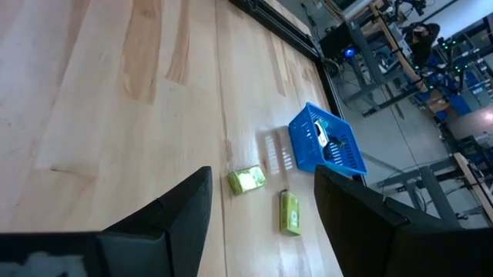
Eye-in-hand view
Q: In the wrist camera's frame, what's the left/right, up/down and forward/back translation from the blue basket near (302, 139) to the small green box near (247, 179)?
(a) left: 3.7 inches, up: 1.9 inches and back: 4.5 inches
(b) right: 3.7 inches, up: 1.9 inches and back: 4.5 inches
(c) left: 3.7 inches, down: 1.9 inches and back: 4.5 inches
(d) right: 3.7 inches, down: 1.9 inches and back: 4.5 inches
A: c
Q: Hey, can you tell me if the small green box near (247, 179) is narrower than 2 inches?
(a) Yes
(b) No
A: a
